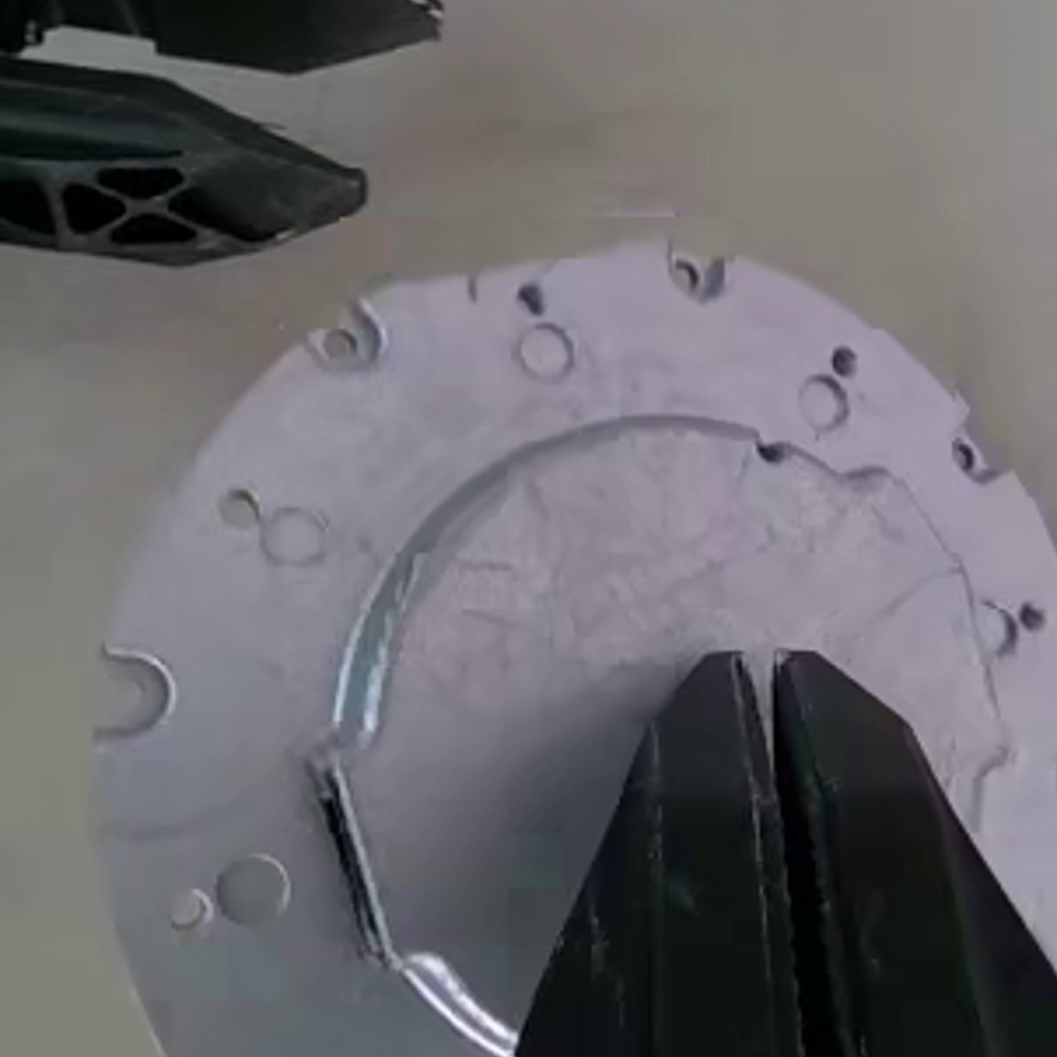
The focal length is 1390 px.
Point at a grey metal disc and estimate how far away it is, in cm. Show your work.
Pixel: (428, 582)
Endpoints: (132, 969), (1002, 474)
Size in the image = sqrt((1002 - 132)^2 + (969 - 474)^2) = 1001 px
True size ≈ 8.3 cm
Depth = focal length * true size / size in the image = 1390 * 8.3 / 1001 = 11.5 cm
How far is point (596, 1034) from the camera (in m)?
0.067
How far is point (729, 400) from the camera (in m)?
0.118
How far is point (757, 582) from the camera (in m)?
0.113
